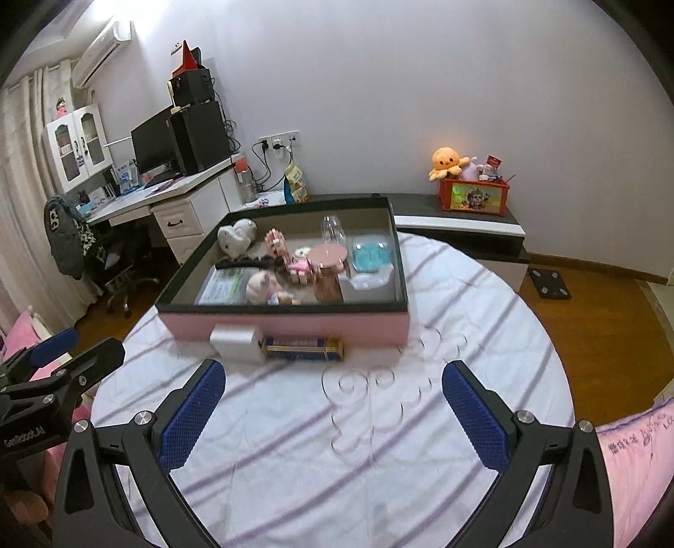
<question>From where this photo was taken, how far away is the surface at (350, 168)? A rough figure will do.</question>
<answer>1282mm</answer>
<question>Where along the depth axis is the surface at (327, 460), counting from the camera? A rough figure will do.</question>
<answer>168mm</answer>
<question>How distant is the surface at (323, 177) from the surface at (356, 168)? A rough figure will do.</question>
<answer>191mm</answer>
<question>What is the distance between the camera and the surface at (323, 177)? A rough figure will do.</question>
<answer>1349mm</answer>
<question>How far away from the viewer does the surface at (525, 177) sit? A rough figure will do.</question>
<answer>1017mm</answer>
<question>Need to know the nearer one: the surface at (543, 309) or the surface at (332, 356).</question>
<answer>the surface at (332, 356)</answer>
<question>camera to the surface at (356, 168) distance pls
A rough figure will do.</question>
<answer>1272mm</answer>
